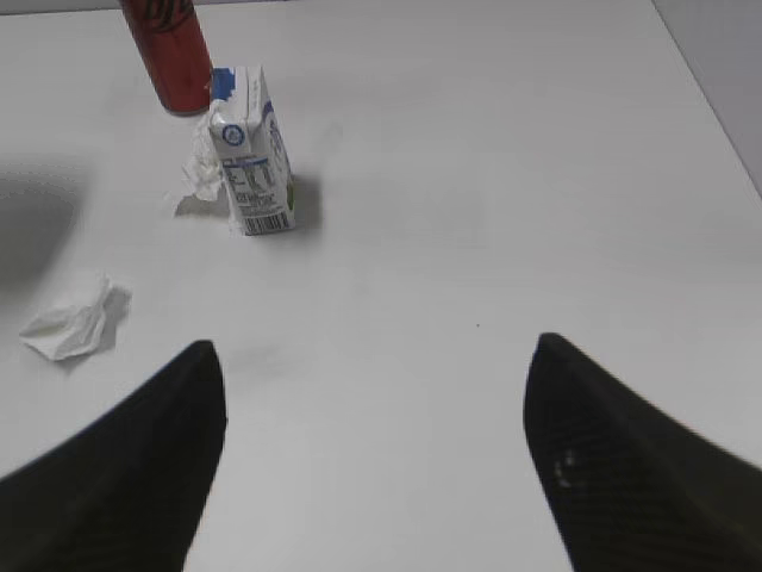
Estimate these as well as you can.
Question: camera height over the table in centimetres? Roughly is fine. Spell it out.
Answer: thirty-three centimetres

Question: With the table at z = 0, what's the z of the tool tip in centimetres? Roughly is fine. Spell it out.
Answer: twenty-two centimetres

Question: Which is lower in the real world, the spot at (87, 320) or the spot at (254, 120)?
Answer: the spot at (87, 320)

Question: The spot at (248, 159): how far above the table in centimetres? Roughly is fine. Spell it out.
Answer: seven centimetres

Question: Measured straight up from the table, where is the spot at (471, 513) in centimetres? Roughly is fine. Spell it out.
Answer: zero centimetres

